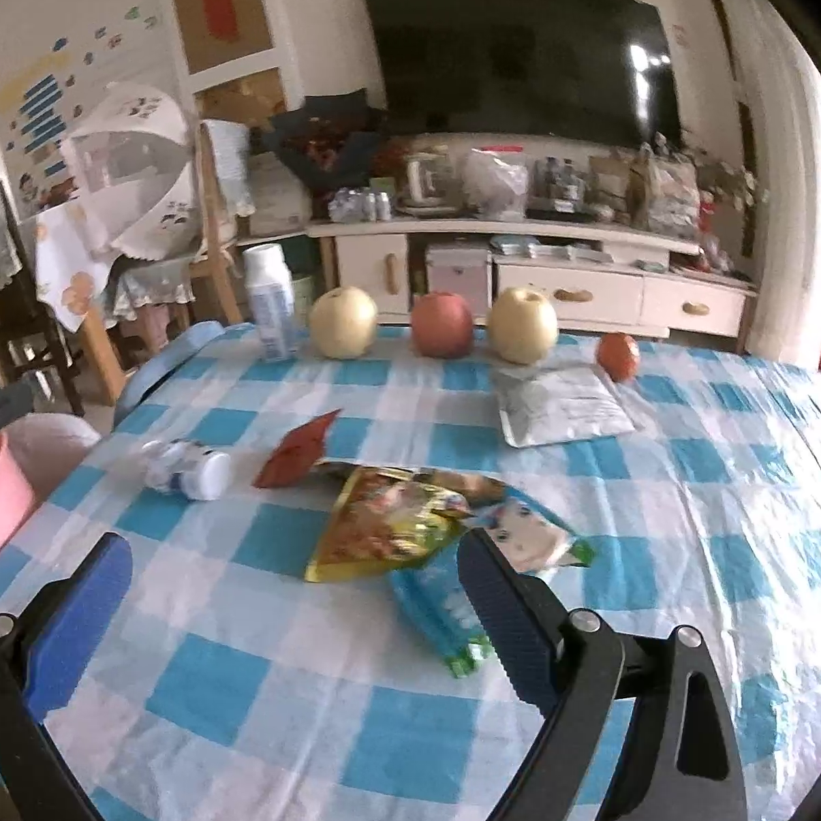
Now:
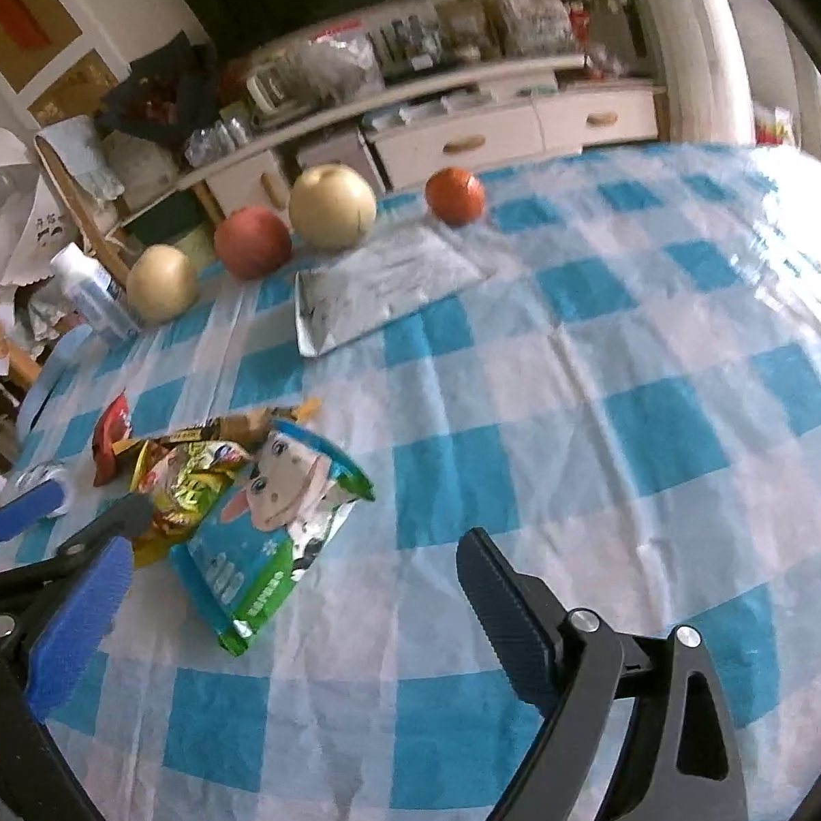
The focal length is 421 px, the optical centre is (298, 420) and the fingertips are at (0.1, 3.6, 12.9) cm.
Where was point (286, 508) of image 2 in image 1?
[532, 558]
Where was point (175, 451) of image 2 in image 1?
[403, 485]
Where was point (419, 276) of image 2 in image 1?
[597, 413]
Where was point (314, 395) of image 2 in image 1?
[511, 478]
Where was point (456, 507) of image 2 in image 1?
[622, 587]
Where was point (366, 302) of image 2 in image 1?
[559, 419]
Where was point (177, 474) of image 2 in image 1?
[419, 506]
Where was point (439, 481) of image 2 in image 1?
[611, 567]
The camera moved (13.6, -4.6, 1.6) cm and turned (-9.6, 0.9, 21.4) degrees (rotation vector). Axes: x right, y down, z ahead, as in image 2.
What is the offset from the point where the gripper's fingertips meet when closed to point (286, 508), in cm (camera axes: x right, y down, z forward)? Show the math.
In image 1: (532, 558)
Lens distortion: too large to triangulate
Depth ≈ 17.6 cm
Right of the camera = (x − centre x) × depth ÷ focal length = (286 − 298) × 17.6 ÷ 421 = -0.5 cm
Down from the camera = (y − centre y) × depth ÷ focal length = (508 − 420) × 17.6 ÷ 421 = 3.7 cm
From the fingertips = (right, down, depth) − fingertips = (-0.5, 3.7, 17.6) − (0.1, 3.6, 12.9) = (-0.6, 0.1, 4.7) cm
Is that point where the fingertips would close? no
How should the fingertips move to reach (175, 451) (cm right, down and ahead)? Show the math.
In image 1: (403, 485)
Lens distortion: small
Corrected for the turn = (403, 485) rotated by (9.6, -0.9, -21.4) degrees = (399, 374)
Disparity in x = 399 − 175 = 224 px
Pixels from centre = 399 − 298 = 101 px
Depth = (focal length × move right − pixels from centre × move ahead) ÷ disparity = (421 × 13.6 − 101 × 1.6) ÷ 224 = (5725.6 − 161.6) ÷ 224 = 5564 ÷ 224 = 24.8 cm
Right of the camera ≈ -7.5 cm
Down from the camera ≈ 1.9 cm
From the fingertips = (right, down, depth) − fingertips = (-7.5, 1.9, 24.8) − (0.1, 3.6, 12.9) = (-7.6, -1.7, 11.9) cm
Is that point where the fingertips would close? no
